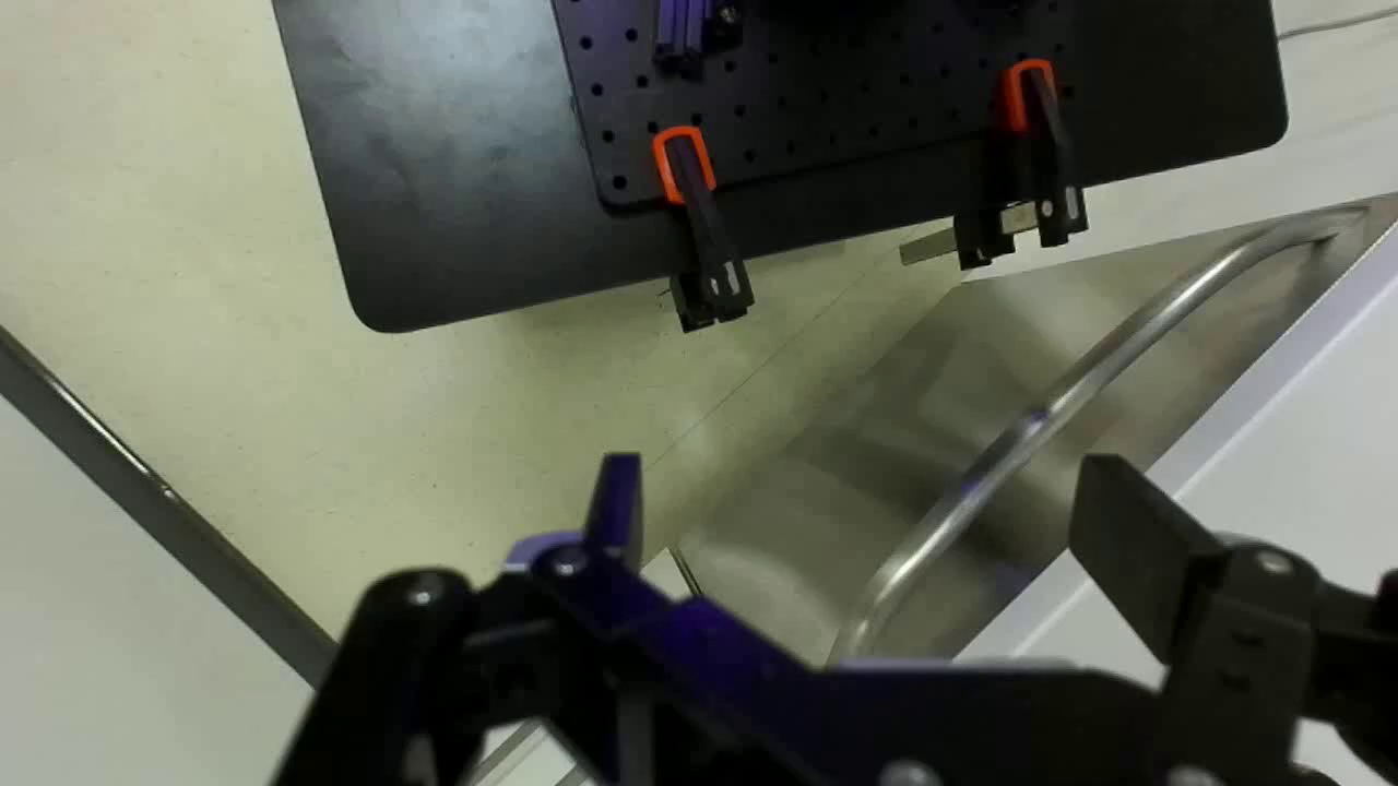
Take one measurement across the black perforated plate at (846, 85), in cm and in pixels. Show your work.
Physical size ≈ 23.3 cm
Edge pixels: (577, 102), (992, 102)
Size in the image = 992 - 577 = 415 px
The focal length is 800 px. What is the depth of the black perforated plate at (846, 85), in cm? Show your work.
Distance from the camera = focal length * physical size / size in the image = 800 * 23.3 / 415 = 44.9 cm
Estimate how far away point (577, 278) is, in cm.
41.9
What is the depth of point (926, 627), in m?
0.506
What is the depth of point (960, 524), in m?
0.508
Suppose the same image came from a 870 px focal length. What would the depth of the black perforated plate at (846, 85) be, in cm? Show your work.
Distance from the camera = focal length * physical size / size in the image = 870 * 23.3 / 415 = 48.8 cm
